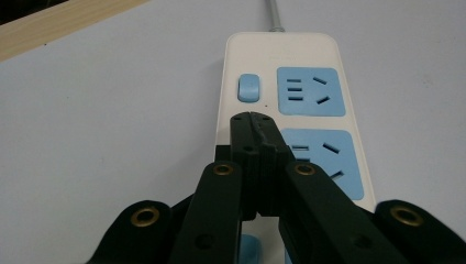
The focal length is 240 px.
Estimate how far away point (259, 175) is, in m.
0.079
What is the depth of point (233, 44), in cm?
15.2
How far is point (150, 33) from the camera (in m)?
0.206
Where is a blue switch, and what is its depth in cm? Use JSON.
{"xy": [247, 87], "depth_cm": 13.0}
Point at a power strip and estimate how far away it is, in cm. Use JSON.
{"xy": [307, 54], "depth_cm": 14.5}
